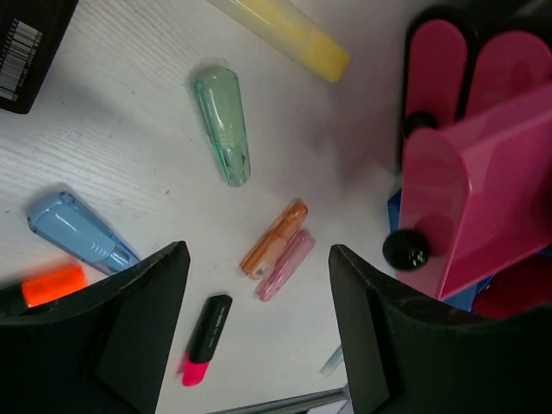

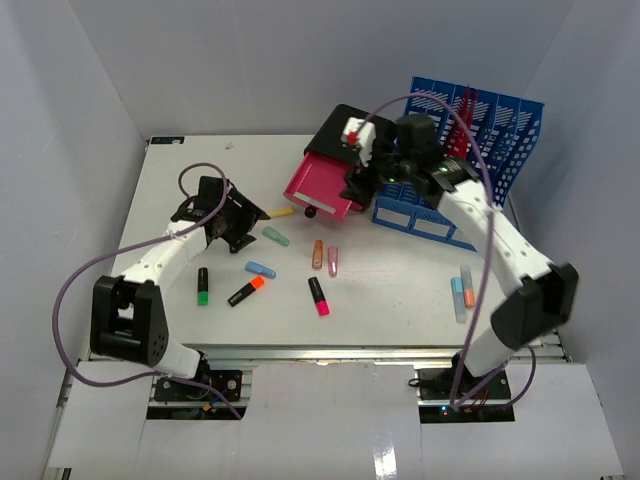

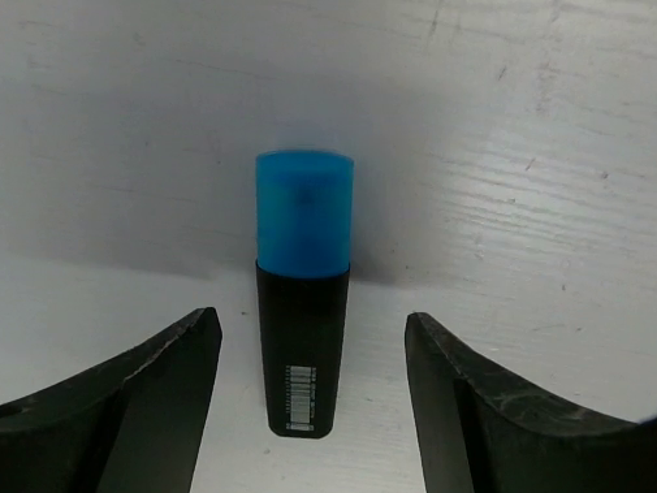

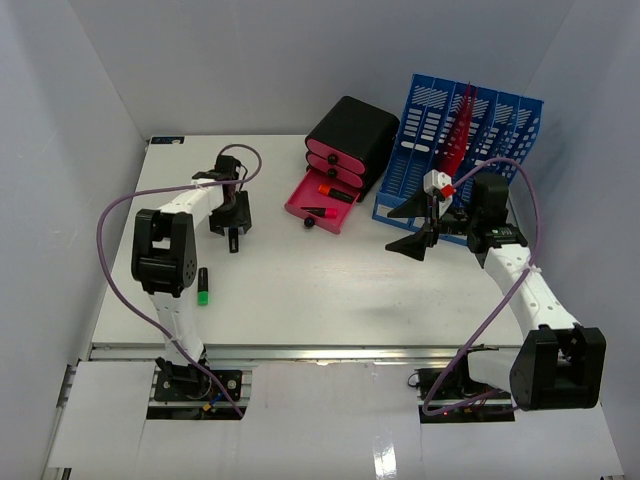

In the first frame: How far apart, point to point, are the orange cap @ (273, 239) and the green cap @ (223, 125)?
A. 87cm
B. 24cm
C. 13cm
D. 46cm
C.
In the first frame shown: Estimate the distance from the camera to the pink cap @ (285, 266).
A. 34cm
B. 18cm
A.
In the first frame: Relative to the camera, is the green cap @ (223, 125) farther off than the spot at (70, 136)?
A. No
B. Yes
B.
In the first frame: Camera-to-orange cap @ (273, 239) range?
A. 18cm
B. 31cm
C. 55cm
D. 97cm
B.
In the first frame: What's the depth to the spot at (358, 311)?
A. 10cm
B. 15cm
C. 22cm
A.
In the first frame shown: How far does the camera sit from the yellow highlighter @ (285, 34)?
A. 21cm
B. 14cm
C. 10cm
A.
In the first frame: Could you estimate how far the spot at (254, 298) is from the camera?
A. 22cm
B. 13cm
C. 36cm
C.
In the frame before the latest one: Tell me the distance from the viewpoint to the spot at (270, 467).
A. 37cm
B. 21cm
B.
